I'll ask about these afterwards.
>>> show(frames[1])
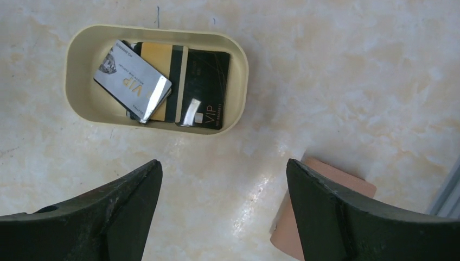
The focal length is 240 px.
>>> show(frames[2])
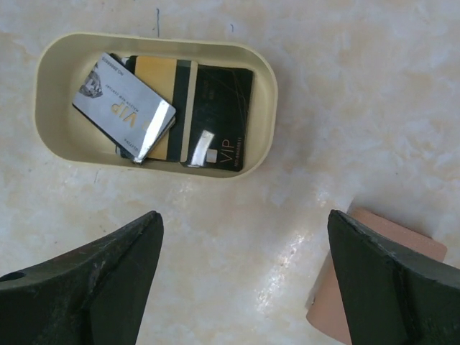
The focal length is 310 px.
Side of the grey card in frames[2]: left.
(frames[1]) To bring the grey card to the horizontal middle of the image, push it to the right.
